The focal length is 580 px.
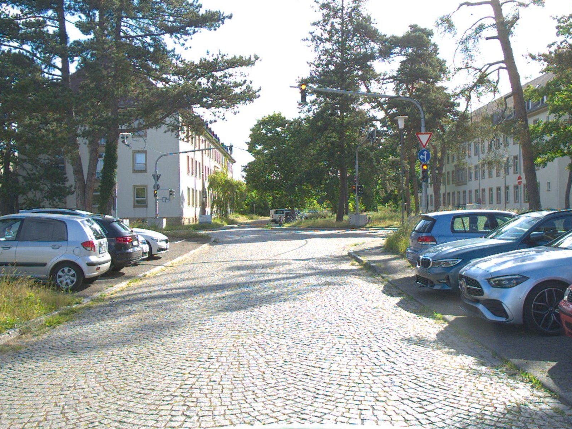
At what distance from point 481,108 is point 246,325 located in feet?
93.1

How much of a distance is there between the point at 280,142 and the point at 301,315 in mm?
64047

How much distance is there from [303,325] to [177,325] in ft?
5.66

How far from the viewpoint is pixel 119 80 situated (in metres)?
30.5

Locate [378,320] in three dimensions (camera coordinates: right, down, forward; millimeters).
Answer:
(1293, 1413, 8086)

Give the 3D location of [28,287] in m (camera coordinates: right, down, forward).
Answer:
(-4.27, 1.15, 9.63)

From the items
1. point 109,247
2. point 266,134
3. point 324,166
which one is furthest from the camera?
point 266,134

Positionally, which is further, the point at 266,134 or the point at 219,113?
the point at 266,134

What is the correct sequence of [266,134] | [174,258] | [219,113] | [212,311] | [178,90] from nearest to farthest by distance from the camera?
1. [212,311]
2. [174,258]
3. [178,90]
4. [219,113]
5. [266,134]

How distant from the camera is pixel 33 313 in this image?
8766 mm

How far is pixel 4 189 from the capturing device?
52086 mm

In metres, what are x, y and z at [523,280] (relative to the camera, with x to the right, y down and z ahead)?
(2.94, 0.78, 7.11)

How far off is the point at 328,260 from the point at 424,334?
1035cm

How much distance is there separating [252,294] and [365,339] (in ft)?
13.0

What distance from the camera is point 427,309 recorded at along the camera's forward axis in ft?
30.4

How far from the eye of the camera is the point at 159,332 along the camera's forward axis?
24.7 ft

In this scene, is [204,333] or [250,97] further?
[250,97]

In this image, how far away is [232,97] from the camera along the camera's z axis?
31727 millimetres

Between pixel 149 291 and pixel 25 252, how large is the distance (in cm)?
265

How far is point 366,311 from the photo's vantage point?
8790 millimetres

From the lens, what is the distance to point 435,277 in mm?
10081

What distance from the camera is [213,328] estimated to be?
7.54m
